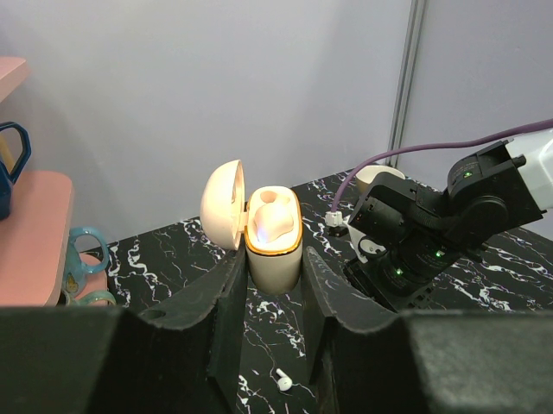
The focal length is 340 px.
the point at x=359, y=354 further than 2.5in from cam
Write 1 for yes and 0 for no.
0
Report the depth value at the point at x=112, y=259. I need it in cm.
64.3cm.
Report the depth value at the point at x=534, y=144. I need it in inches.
Around 11.1in.
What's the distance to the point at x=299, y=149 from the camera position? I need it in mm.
Somewhere near 850mm.
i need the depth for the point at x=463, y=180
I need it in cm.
31.0cm.
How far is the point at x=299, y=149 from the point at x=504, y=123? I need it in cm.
It's about 46.6cm.
